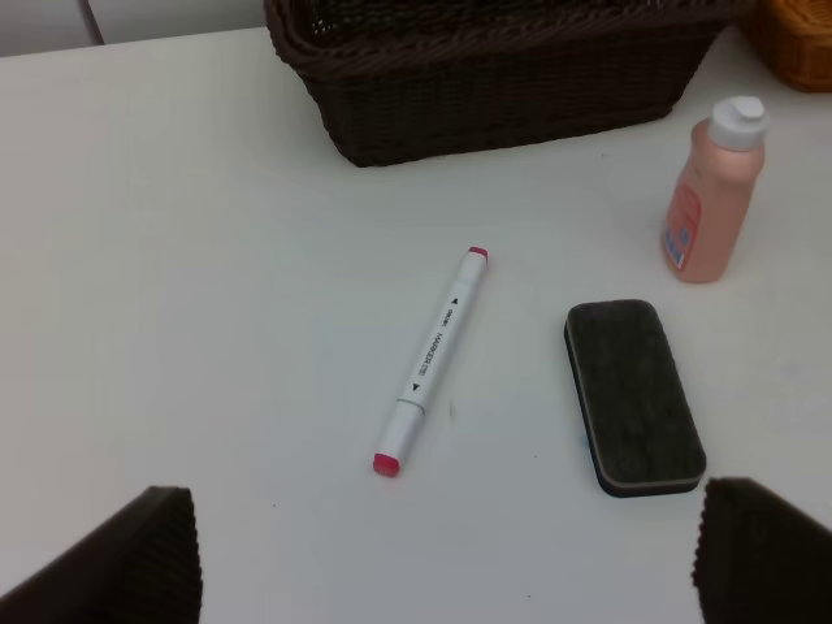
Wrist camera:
(1) How far is the marker at pixel [434, 356] from where the picture was taken? Measure in m.
Solution: 0.451
